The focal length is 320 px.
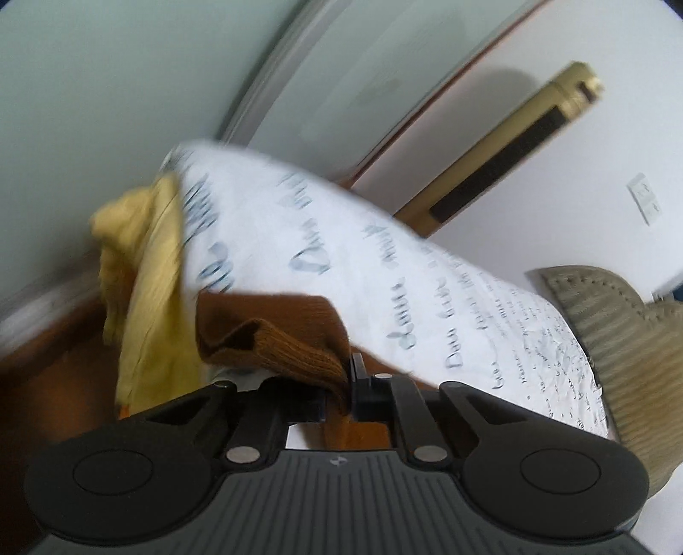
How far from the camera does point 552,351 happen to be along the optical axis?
525mm

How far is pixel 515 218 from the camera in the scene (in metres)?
1.013

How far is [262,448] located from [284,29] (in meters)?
0.445

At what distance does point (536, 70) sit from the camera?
0.738m

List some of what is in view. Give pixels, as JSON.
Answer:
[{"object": "yellow cloth", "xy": [145, 265]}]

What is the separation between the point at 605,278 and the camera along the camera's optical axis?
34.82 inches

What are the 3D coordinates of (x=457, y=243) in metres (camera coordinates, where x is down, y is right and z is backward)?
(-0.158, 0.460, -1.165)

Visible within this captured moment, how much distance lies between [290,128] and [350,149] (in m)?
0.377

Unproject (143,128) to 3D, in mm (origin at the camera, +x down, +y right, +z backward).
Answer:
(-186, -232, -298)

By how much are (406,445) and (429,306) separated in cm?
19.5

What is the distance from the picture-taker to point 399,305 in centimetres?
22.0

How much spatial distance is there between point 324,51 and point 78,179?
40.4cm

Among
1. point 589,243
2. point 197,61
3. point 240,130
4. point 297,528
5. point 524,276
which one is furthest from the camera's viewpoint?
point 524,276

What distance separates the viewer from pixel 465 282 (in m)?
0.348

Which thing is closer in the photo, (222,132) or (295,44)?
(295,44)

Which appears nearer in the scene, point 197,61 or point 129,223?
point 129,223

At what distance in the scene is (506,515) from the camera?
3.9 centimetres

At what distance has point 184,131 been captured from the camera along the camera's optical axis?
0.358 m
